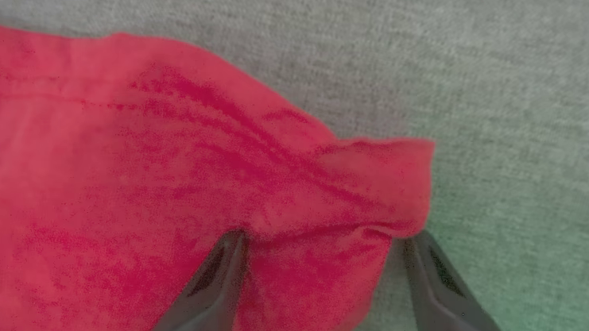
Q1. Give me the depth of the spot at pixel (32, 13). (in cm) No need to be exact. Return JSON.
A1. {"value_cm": 14}

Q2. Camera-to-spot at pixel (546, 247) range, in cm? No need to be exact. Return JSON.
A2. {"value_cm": 11}

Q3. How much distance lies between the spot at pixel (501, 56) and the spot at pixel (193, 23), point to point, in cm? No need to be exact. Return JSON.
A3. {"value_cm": 10}

